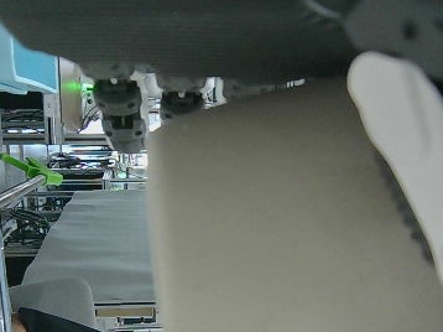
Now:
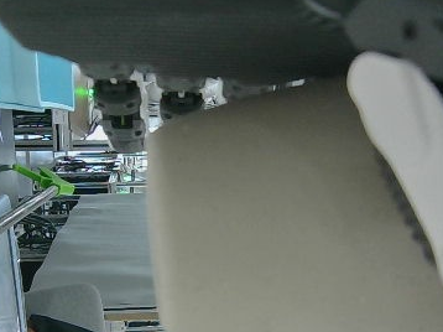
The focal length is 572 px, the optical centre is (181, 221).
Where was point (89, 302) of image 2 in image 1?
[80, 297]
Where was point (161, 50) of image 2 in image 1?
on the gripper
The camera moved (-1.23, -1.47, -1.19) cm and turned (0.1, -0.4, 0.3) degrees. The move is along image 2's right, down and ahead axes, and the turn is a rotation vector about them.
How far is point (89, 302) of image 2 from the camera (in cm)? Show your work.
Same point in image 1: (80, 297)
Lens distortion: small
Without the rotation = (80, 297) rotated by (-0.1, 0.4, -0.3) degrees = (84, 298)
Shift in x = 84 - 89 = -5 px, too small to triangulate
Estimated depth ~ 178.2 cm
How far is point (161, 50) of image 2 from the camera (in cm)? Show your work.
Same point in image 1: it moves with the camera, so can't triangulate
Estimated depth ~ 9.3 cm
